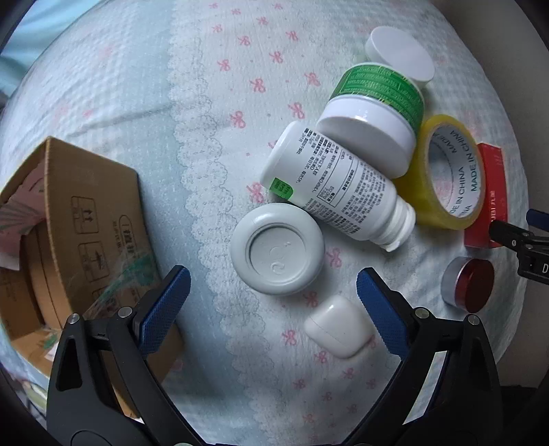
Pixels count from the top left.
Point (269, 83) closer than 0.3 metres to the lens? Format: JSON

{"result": true}

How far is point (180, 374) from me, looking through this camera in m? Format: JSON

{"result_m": 0.144}

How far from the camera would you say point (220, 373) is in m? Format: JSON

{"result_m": 0.145}

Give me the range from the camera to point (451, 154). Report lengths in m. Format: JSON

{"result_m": 0.149}

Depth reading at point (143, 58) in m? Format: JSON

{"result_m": 0.153}

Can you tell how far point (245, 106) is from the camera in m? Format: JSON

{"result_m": 0.154}

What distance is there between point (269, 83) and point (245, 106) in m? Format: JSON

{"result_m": 0.030}

